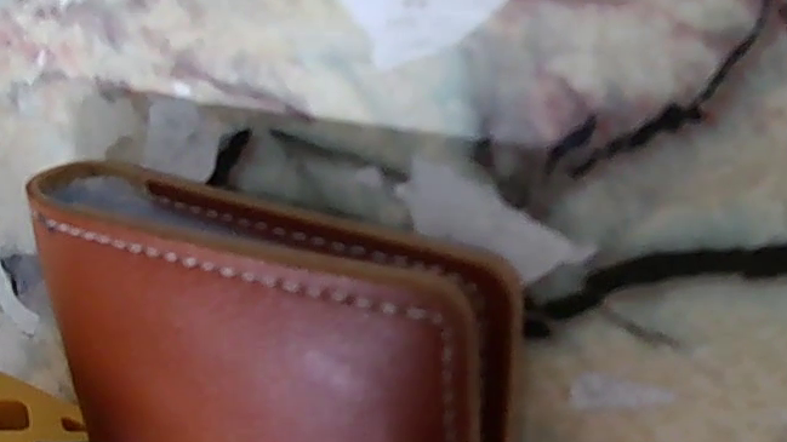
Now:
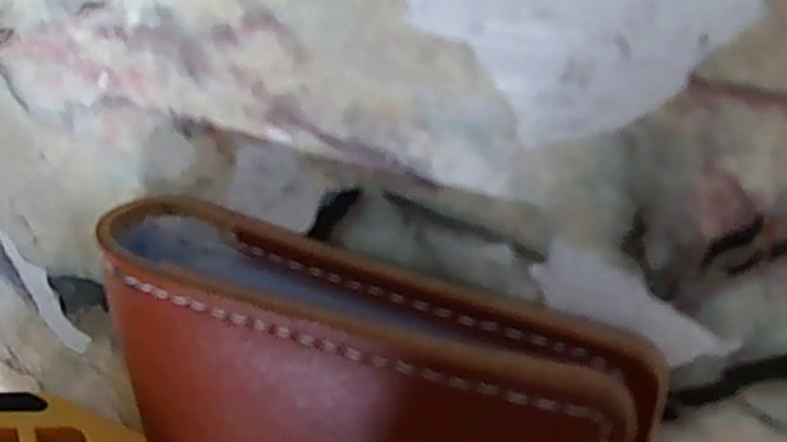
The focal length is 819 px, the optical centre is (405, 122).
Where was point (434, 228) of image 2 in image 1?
[313, 159]
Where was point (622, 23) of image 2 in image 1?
out of view
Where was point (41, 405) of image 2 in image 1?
out of view
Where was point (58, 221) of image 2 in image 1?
[8, 200]
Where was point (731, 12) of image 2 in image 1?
out of view
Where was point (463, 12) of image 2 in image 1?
out of view
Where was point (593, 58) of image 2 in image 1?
out of view
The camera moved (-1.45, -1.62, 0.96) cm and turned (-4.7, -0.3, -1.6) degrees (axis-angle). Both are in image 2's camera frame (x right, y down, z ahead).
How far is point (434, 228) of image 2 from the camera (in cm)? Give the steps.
Match in image 1: (313, 159)
Lens distortion: small
With the camera's turn undone = (313, 159) rotated by (4.7, 0.3, 1.6) degrees = (317, 89)
Shift in y = 89 - 228 = -139 px
Pixels from centre = 89 - 122 = -33 px
Depth = (focal length × move down - pixels from centre × move ahead) / shift = (819 × (-1.62) - (-33) × 0.96) / (-139) = (-1326.78 - (-31.68)) / (-139) = -1295.1 / (-139) = 9.3 cm
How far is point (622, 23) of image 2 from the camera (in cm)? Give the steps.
Match in image 1: out of view, so can't triangulate
Depth by eye ≈ 7.4 cm
